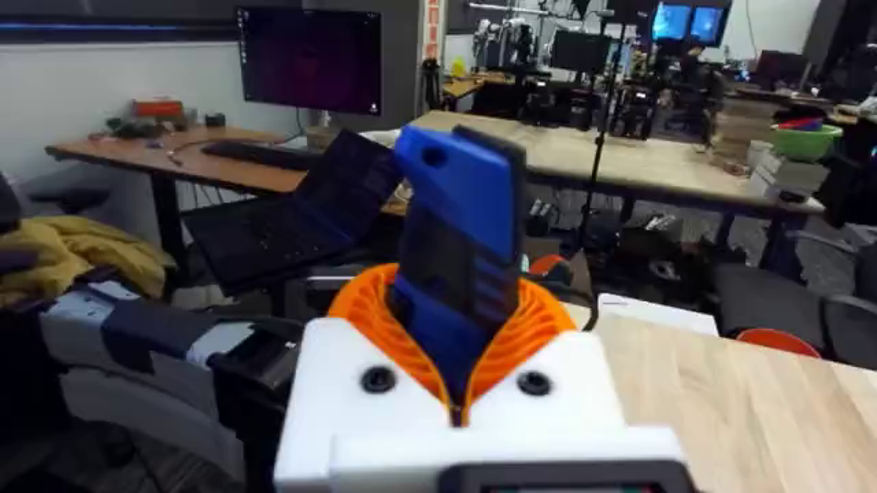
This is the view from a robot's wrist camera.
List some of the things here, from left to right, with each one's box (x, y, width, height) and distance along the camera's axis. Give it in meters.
yellow cloth: [0, 216, 174, 89], 1.493 m
orange box: [133, 99, 51, 19], 2.140 m
black laptop: [184, 131, 218, 163], 0.932 m
black keyboard: [201, 141, 120, 30], 1.841 m
black computer monitor: [237, 7, 144, 108], 1.883 m
black computer monitor: [551, 30, 60, 44], 5.240 m
black computer monitor: [689, 7, 40, 40], 5.864 m
black office chair: [714, 231, 163, 139], 1.381 m
black computer monitor: [755, 51, 55, 38], 5.474 m
green bowl: [771, 125, 72, 37], 1.849 m

